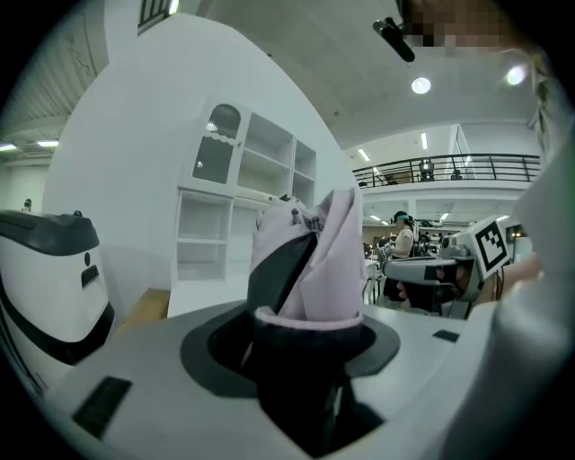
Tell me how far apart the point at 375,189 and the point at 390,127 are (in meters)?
2.184

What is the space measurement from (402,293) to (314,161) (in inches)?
47.42

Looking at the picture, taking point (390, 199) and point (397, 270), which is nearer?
point (397, 270)

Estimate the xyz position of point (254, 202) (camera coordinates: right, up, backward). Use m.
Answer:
(-0.195, 0.173, -0.778)

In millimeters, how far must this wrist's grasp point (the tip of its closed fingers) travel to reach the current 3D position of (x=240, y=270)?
968

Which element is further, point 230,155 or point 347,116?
point 347,116

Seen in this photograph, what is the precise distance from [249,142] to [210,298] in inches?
43.49

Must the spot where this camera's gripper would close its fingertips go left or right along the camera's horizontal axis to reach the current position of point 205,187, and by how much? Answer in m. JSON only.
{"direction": "left", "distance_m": 0.410}

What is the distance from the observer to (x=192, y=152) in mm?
530

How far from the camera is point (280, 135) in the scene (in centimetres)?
93.7

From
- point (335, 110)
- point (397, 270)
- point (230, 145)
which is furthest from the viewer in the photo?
point (335, 110)

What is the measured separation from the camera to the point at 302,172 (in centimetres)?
120.3

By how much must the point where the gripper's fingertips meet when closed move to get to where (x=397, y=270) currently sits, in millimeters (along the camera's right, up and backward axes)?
(147, -2, -47)

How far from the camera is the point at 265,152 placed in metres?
1.052

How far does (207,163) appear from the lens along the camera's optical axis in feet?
1.919

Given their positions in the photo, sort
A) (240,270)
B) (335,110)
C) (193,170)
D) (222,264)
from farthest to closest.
(335,110), (240,270), (222,264), (193,170)

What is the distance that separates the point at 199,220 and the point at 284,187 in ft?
2.065

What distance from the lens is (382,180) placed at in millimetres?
3597

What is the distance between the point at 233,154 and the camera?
0.662m

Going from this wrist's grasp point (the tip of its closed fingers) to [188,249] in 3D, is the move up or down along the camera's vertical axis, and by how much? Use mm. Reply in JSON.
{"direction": "down", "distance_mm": 56}

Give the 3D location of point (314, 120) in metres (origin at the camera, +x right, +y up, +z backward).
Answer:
(0.353, 1.448, -1.462)

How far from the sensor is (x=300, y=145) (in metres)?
1.034

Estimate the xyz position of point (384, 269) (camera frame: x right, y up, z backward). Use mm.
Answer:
(143, -56, -174)

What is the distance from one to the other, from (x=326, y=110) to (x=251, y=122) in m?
4.350

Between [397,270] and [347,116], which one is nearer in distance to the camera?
[397,270]

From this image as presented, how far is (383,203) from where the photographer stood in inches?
142.45

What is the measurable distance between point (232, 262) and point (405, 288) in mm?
982
